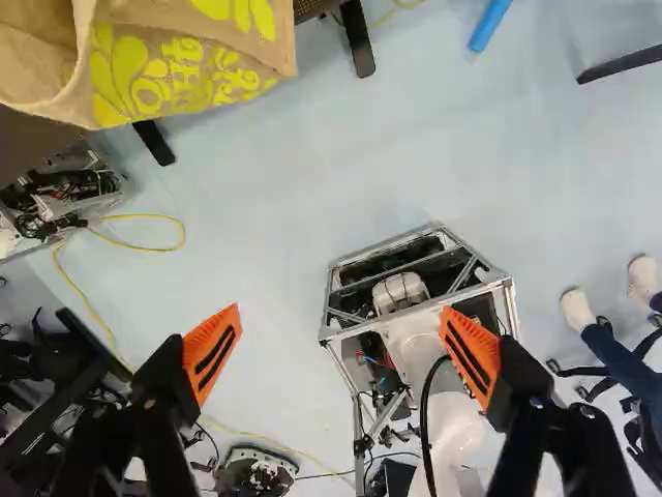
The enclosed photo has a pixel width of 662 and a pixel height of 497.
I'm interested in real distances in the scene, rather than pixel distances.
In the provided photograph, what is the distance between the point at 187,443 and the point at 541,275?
2.575 metres

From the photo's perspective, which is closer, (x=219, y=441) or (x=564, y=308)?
(x=564, y=308)

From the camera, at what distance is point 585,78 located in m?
0.872

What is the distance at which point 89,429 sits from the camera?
0.296 ft

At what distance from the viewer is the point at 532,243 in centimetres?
118.3

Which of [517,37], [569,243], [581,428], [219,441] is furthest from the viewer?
[219,441]

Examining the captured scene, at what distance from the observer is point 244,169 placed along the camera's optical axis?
1.071 metres

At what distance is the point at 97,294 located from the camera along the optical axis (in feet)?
4.515

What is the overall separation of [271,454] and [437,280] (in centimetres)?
200.6

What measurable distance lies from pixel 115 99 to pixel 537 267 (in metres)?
1.588

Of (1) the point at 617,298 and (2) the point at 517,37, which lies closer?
(2) the point at 517,37

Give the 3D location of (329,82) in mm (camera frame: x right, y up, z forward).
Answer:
(-43, 671, 930)

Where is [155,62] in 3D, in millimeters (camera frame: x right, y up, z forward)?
(-187, 197, 241)

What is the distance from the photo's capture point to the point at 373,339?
2.616 ft

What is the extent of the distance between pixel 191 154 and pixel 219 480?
230.1 cm

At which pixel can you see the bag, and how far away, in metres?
(187, 62), 0.263 metres

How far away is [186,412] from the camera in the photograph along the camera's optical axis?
116 mm

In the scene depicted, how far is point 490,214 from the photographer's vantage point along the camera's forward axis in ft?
3.703
